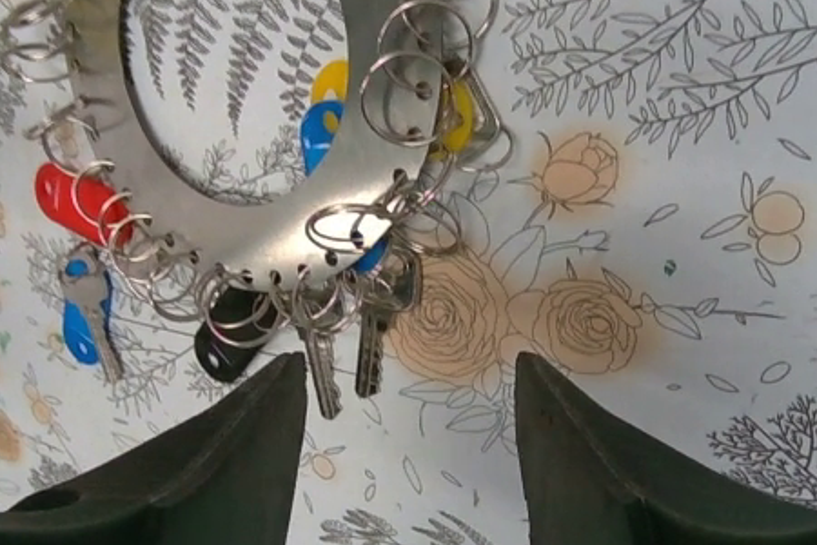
Q: To spot the black tag at pixel <226, 362> near the beginning of an edge-to-edge sweep of the photo, should the sweep begin at the left or right edge?
(A) left (B) right
A: A
Q: In the camera view, does sliding the black tag at pixel <226, 362> away from the red key at pixel <53, 180> mean moving it right or left?
(A) left (B) right
A: B
Q: If pixels are streamed from the bottom row upward, does the black tag at pixel <226, 362> arrive before the blue key at pixel <314, 135>?
(A) yes (B) no
A: A
Q: In top-left-origin pixel coordinates, would checking whether the y of the blue key at pixel <314, 135> is below the y of the black tag at pixel <226, 362> numerically return true?
(A) yes (B) no
A: A
Q: Someone named the side of the blue key at pixel <314, 135> that the red key at pixel <53, 180> is on and got it right. Which side did they name, left or right?
(A) right (B) left
A: B
